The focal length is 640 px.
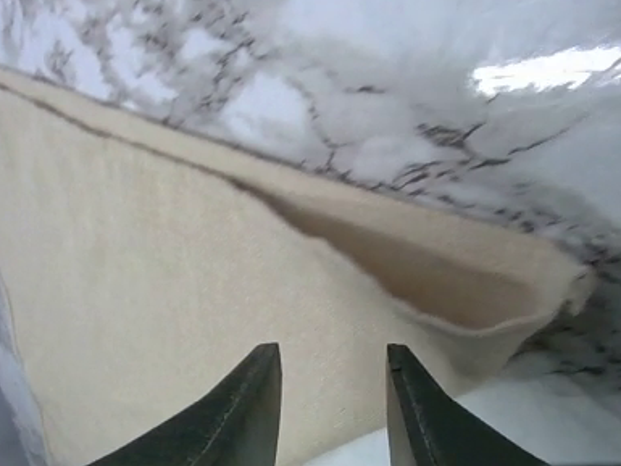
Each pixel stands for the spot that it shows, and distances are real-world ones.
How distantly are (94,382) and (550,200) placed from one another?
35.8cm

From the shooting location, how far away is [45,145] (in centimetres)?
34.5

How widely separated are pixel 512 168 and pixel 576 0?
34 millimetres

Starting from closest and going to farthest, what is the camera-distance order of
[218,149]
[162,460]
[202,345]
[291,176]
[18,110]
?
[162,460] → [291,176] → [218,149] → [202,345] → [18,110]

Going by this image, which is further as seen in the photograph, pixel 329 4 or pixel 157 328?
pixel 157 328

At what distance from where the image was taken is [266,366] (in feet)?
0.417

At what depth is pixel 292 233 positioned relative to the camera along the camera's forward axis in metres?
0.197

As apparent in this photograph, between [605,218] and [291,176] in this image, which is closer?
[605,218]

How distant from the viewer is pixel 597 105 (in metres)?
0.114

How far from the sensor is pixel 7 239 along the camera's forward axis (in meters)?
0.470

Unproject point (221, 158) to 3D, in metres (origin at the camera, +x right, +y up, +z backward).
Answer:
(-0.029, 0.025, -0.217)

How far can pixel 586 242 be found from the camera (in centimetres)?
12.3

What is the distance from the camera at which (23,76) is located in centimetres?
34.5

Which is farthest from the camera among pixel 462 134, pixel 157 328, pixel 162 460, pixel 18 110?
pixel 18 110

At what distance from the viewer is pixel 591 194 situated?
0.392 feet

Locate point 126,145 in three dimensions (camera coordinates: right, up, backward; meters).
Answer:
(-0.076, 0.036, -0.271)

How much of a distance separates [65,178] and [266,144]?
18.0 centimetres

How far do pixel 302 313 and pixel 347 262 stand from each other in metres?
0.033

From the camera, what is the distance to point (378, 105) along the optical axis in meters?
0.157

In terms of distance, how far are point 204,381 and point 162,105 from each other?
11.9cm

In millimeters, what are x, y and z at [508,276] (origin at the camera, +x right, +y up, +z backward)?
(44, -10, -139)

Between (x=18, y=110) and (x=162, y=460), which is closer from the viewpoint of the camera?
(x=162, y=460)

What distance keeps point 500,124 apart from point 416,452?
0.076 m
